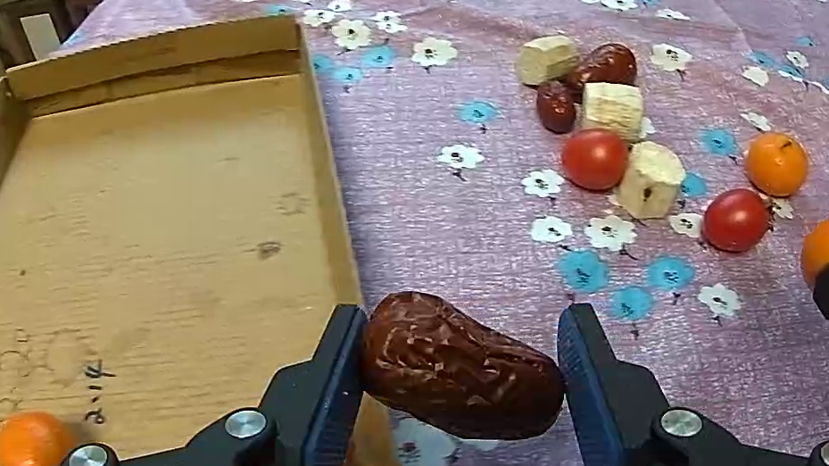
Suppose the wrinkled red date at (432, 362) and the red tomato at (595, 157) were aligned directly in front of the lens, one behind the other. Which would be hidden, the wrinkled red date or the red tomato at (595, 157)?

The red tomato.

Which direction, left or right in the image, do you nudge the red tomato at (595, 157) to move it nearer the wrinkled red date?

Left.

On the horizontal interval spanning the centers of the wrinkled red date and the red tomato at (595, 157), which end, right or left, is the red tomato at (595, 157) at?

Right.

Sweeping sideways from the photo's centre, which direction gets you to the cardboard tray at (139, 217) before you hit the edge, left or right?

Left.

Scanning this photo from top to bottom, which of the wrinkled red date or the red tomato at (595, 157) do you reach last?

The wrinkled red date.

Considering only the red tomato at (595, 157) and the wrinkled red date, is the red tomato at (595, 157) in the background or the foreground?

The background.

